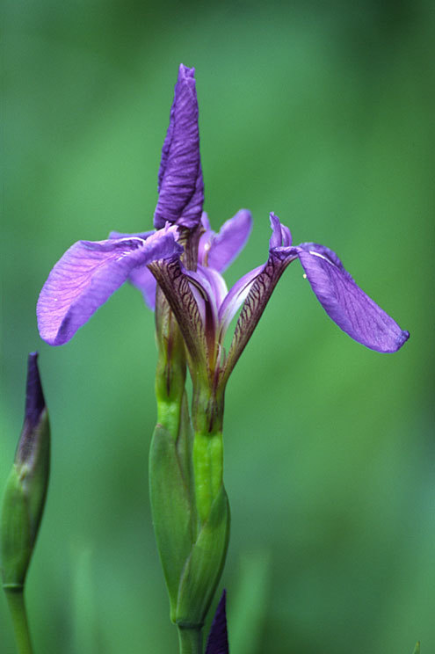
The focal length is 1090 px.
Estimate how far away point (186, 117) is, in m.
0.241
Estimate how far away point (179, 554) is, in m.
0.244
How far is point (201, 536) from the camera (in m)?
0.242
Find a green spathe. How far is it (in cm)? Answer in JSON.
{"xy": [184, 525], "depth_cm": 24.4}
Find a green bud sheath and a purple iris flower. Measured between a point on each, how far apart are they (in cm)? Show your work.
Green bud sheath: at (172, 501), depth ≈ 24.5 cm
Purple iris flower: at (132, 249), depth ≈ 23.7 cm
Gap in the image plane ≈ 5.7 cm
Depth gap = 24.5 - 23.7 = 0.8 cm
Straight-line distance = √(gap in the image plane² + depth gap²) = √(5.7² + 0.8²) = 5.8 cm
